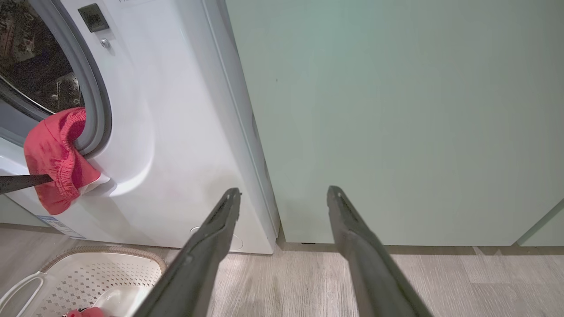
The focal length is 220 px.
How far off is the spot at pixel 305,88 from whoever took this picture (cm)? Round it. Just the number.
21
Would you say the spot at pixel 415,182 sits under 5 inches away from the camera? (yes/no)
no
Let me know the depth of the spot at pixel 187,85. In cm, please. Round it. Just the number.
21
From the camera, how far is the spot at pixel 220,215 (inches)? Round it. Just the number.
3
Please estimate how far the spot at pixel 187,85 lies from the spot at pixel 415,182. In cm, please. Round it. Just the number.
30
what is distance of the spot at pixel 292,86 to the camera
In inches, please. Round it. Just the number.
8
